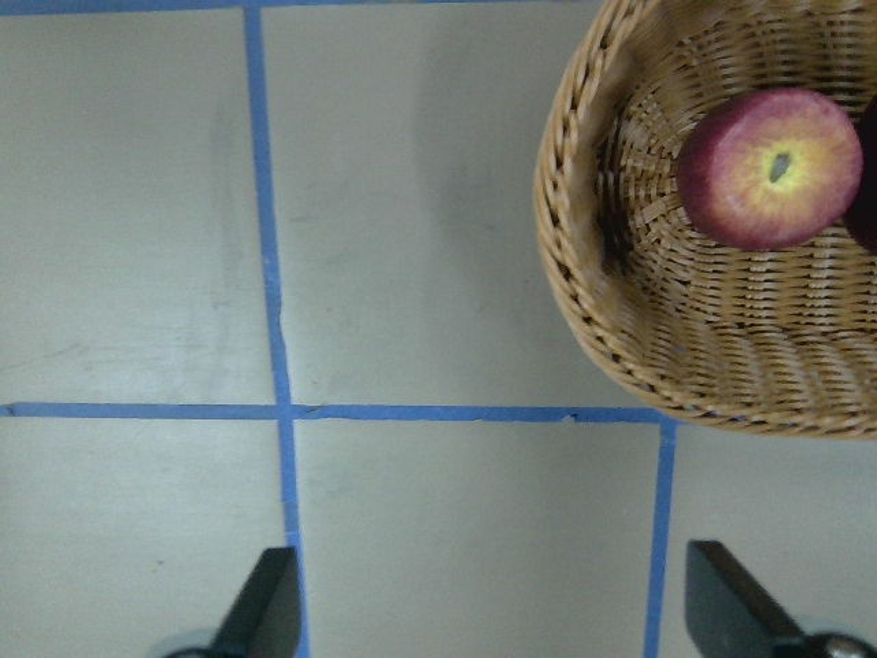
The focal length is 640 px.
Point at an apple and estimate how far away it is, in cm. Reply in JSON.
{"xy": [769, 165], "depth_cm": 27.4}
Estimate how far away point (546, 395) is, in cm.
38.8
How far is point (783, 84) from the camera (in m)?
0.325
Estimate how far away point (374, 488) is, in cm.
40.8
